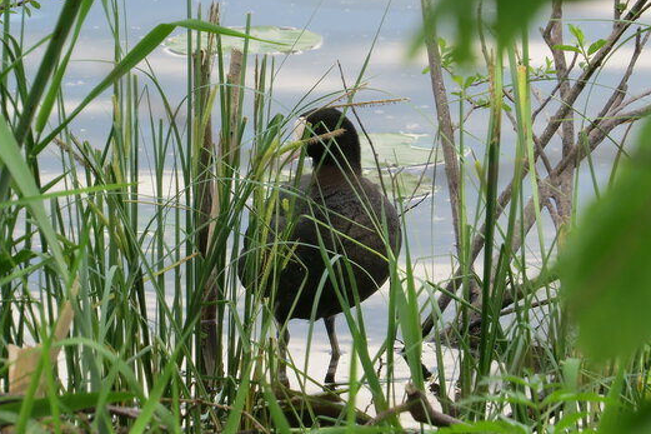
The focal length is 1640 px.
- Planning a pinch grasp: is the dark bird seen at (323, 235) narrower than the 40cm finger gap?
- Yes.
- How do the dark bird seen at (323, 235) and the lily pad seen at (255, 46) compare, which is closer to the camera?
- Closer: the dark bird
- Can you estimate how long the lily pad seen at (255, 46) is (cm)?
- Probably 26.6cm.
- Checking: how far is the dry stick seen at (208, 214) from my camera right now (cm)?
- Roughly 159.0cm from the viewpoint.
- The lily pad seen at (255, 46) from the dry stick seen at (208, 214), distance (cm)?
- 125.8cm or so.
